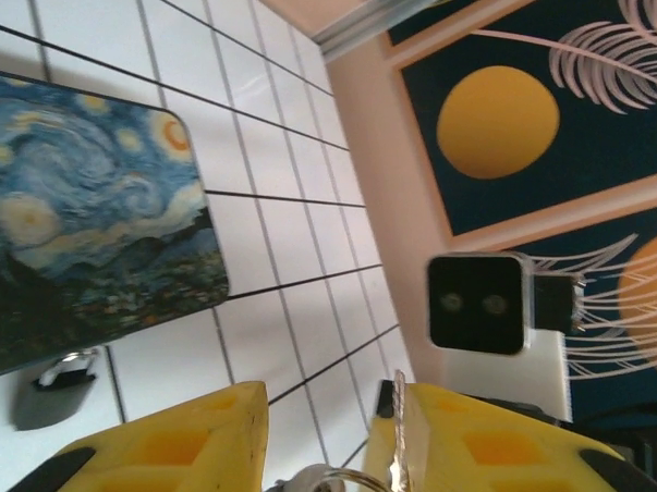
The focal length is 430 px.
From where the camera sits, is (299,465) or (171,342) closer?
(171,342)

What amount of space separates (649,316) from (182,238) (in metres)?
0.64

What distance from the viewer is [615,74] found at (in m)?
0.60

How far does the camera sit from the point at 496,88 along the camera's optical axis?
2.220 ft

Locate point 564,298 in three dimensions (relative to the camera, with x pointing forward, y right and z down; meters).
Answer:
(0.173, 0.096, 0.021)

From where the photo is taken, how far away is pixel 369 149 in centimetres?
77.0

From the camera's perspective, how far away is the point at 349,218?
0.65 metres

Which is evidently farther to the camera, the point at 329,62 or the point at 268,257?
the point at 329,62

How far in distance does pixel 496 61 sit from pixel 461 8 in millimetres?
110

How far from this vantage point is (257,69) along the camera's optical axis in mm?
541

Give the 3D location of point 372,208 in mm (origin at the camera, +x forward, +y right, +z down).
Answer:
(741, 75, -64)

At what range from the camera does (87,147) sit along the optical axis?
0.21m

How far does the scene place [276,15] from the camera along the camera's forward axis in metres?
0.63

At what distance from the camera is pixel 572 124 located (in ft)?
2.06

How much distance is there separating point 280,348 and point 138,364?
15.7 cm

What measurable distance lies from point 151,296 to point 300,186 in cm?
34.7

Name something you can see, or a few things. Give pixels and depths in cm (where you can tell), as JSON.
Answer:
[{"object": "key ring", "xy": [348, 487]}, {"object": "padlock", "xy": [53, 389], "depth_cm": 21.2}]

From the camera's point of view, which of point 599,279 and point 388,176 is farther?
point 388,176
